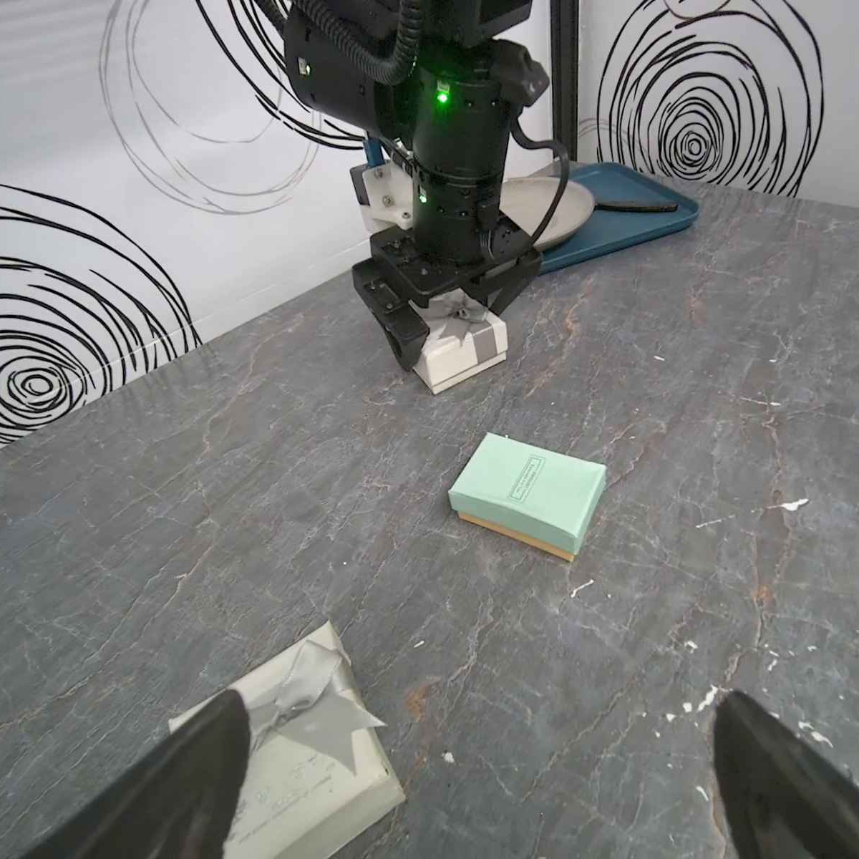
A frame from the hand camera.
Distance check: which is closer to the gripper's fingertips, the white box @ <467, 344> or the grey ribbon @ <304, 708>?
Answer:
grey ribbon
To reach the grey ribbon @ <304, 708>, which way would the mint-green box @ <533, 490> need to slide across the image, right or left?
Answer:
left
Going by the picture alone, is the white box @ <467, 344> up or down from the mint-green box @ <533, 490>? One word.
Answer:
up
